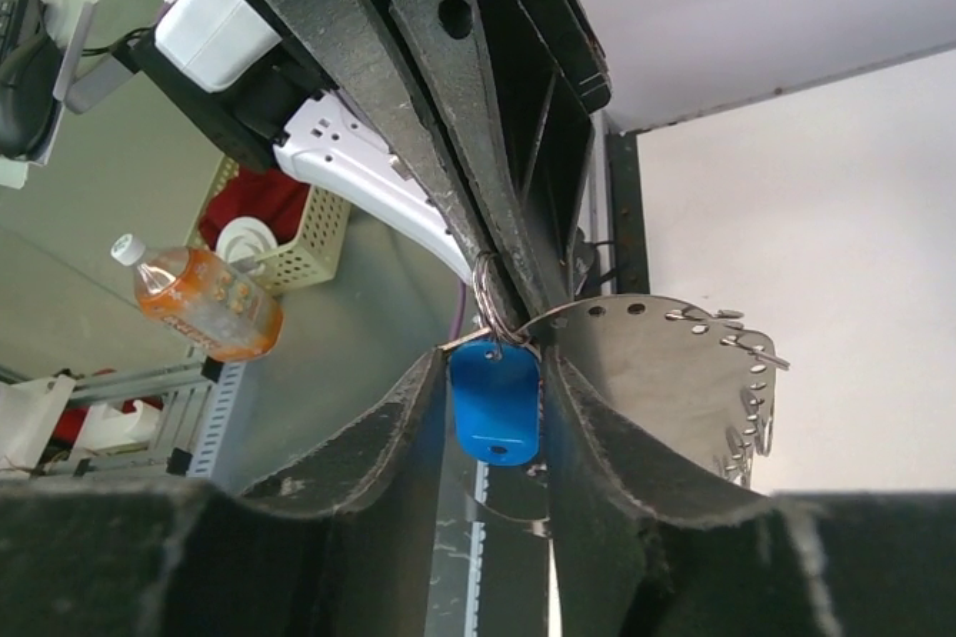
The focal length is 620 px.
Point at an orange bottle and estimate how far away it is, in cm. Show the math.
Position in the image: (193, 293)
Endpoints: (116, 243), (274, 345)
Span in the image = √((274 - 116)² + (345 - 243)²) = 188 px
Actual span ≈ 20.0 cm
Depth = focal length × actual span / span in the image = 620 × 20.0 / 188 = 66.0 cm
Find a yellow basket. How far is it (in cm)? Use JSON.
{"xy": [303, 262], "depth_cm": 74.6}
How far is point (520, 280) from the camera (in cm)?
14.7
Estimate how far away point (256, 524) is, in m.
0.04
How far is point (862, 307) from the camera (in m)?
0.49
